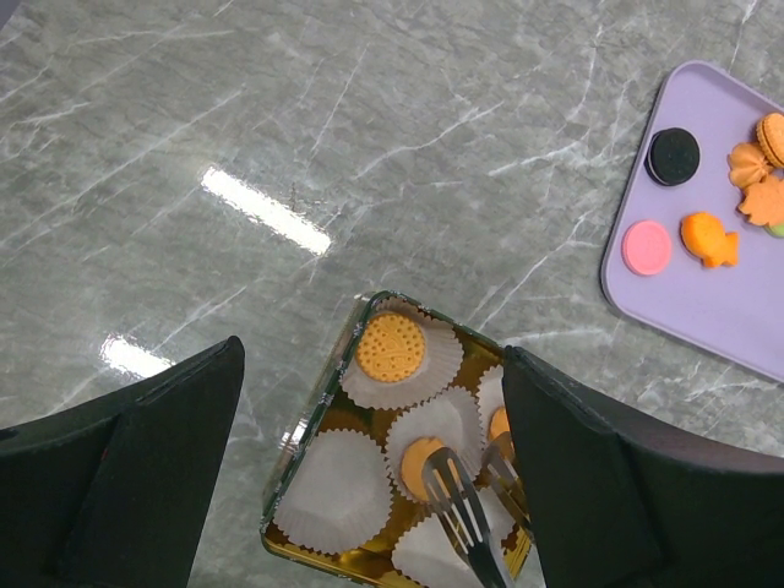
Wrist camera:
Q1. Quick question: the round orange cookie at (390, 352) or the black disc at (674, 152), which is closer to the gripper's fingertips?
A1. The round orange cookie

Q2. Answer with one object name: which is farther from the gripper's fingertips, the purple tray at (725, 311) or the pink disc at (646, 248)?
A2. The purple tray

